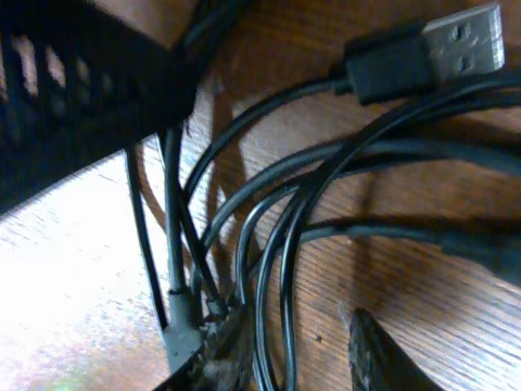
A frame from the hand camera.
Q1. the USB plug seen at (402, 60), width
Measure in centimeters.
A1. Roughly 1.4cm.

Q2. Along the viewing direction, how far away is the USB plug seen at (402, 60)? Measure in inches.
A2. I'd estimate 2.9in.

